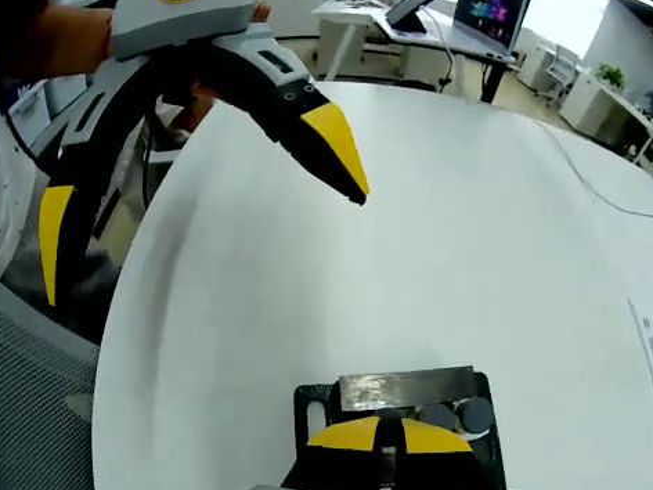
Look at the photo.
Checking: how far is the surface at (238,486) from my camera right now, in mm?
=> 133
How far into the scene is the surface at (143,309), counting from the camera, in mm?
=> 210
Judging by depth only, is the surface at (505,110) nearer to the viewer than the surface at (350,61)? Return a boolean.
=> true
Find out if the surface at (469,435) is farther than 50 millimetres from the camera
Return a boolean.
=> true
